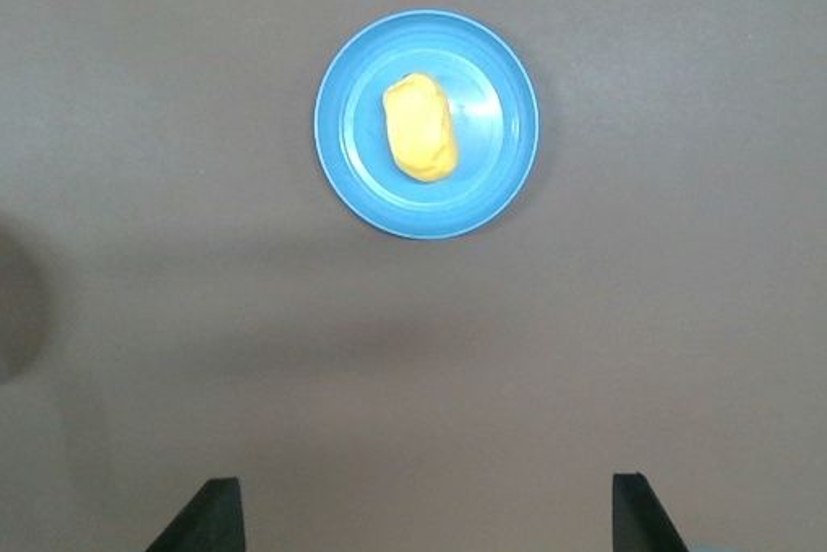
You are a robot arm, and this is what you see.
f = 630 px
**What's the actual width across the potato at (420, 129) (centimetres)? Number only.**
5.8

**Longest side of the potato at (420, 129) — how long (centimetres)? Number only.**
9.0

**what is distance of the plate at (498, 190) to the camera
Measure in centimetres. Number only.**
56.9

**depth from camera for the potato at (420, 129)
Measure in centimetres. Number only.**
52.3

